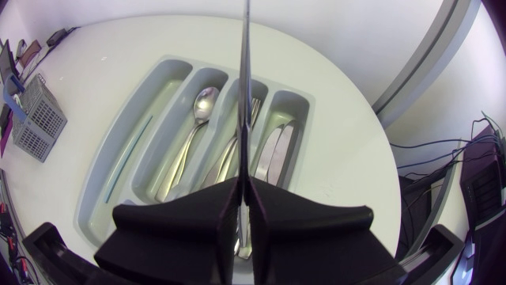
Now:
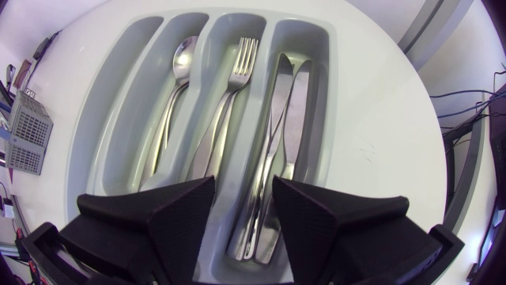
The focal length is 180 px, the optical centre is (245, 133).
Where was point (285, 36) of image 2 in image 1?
[280, 101]
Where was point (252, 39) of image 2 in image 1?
[256, 99]
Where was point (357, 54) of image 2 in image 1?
[333, 115]
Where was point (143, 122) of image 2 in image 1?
[166, 146]
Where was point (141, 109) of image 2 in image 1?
[166, 136]
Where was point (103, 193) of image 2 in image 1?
[130, 194]
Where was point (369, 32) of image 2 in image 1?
[348, 95]
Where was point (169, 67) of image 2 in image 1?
[191, 107]
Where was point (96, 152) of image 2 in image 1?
[116, 160]
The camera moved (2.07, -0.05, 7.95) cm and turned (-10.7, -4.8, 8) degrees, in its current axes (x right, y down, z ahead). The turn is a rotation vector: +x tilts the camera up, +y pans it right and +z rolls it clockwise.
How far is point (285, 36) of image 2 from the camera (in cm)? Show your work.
Same point in image 1: (280, 101)
Lens distortion: too large to triangulate
Depth ≈ 17.3 cm
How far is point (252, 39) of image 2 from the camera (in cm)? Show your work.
Same point in image 1: (256, 99)
Lens distortion: too large to triangulate
Depth ≈ 18.7 cm
